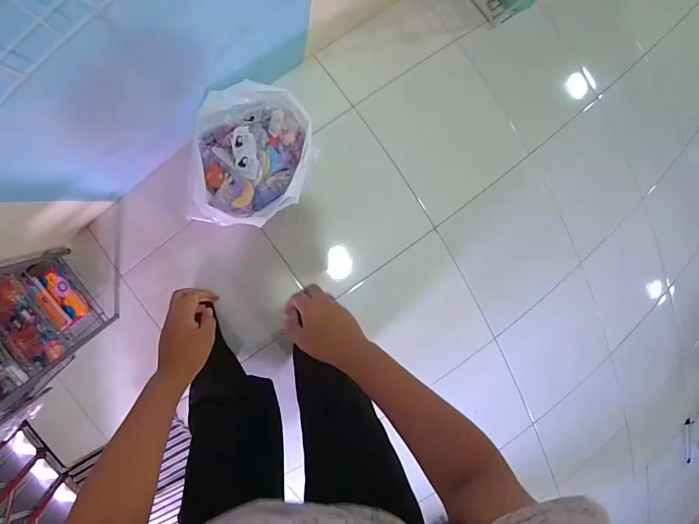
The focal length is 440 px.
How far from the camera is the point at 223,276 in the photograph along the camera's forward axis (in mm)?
1125

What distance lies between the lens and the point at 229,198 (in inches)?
37.06

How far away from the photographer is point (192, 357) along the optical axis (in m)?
0.504

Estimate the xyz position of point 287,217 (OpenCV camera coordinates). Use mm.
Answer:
(-164, -120, 1147)

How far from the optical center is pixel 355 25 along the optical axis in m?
1.079

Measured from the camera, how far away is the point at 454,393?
1.284 m

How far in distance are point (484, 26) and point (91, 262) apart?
1350 millimetres

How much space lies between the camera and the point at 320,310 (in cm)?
55.8

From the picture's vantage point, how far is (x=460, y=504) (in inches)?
13.98

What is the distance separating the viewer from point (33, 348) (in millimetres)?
793

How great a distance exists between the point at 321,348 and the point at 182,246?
0.717m

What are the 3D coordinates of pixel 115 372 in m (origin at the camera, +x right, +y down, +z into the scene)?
(-0.684, 0.335, 1.125)

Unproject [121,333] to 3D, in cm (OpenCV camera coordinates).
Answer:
(-64.8, 21.0, 111.0)

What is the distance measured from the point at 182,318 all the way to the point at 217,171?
513 mm

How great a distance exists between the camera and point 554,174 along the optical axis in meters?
1.242
